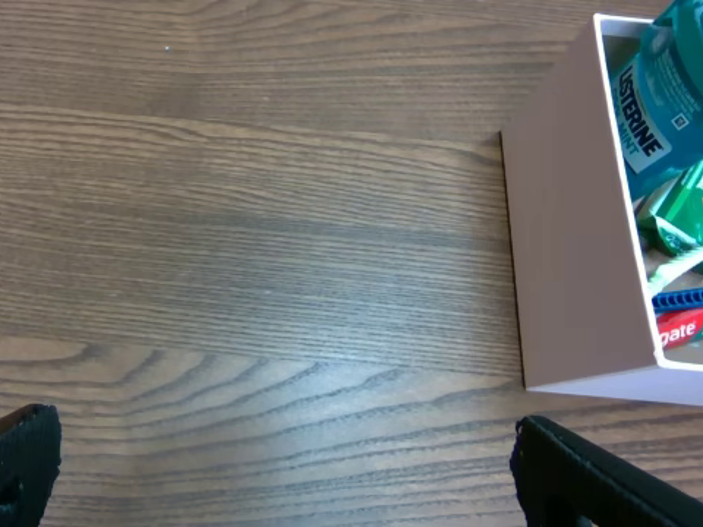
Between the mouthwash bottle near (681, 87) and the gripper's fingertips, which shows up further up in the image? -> The mouthwash bottle near (681, 87).
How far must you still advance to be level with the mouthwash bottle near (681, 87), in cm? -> About 15.7 centimetres.
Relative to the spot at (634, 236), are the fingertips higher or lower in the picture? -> Lower.
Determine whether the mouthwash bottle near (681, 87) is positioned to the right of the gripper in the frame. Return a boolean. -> true
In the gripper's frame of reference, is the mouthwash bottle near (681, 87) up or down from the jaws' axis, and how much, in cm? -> Up 5.1 centimetres.
